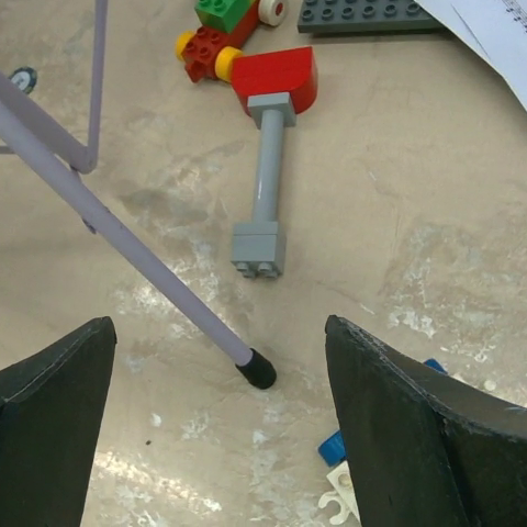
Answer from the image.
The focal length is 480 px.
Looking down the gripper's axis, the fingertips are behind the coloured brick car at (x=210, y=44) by 32.8 centimetres.
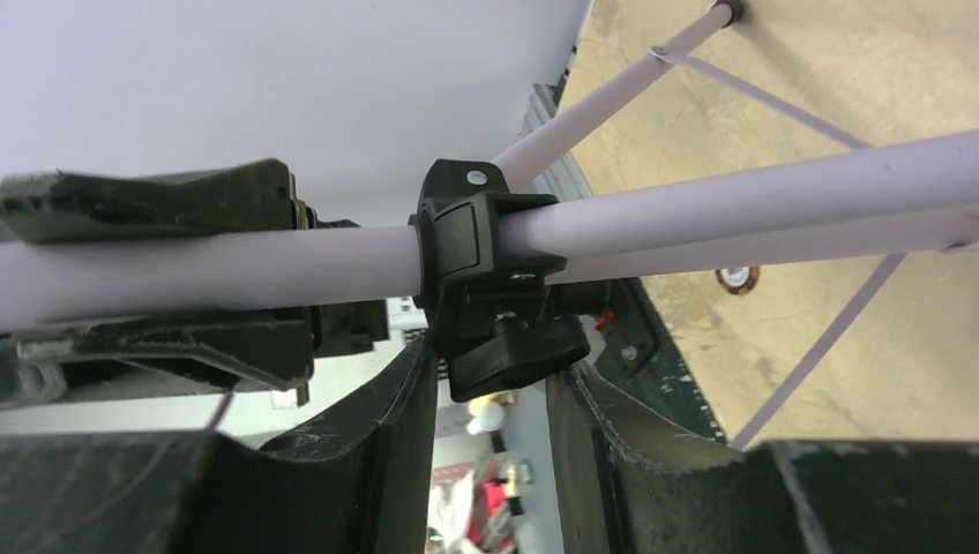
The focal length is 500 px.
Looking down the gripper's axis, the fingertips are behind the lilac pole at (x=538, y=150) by 7.1 centimetres.
